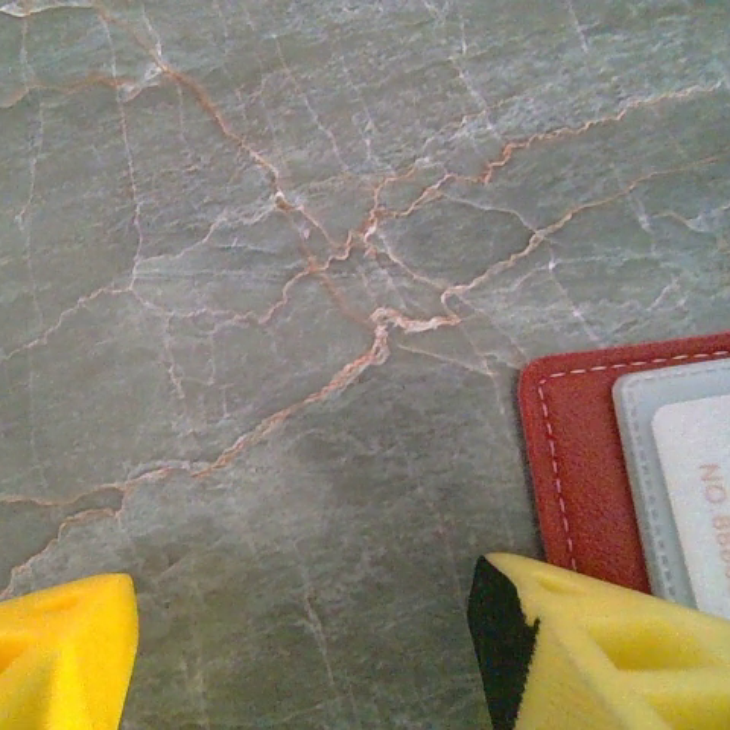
Please say distance from gripper finger tip until the red card holder seen at (583, 493).
about 45 millimeters
